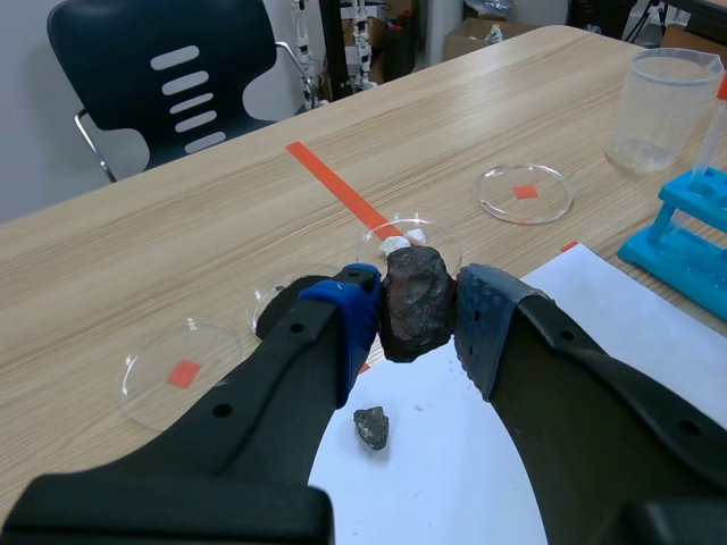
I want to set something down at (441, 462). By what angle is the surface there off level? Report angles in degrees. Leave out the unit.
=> 0
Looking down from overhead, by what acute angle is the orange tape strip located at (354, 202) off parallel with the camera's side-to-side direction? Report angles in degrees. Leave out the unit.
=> 56
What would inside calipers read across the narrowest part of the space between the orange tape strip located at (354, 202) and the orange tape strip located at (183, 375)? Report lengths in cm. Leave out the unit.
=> 19
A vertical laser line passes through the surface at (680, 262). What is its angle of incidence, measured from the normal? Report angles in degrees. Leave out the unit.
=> 1
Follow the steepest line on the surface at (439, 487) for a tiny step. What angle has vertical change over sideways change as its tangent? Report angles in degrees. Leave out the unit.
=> 0
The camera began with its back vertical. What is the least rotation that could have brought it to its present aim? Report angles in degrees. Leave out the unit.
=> 46
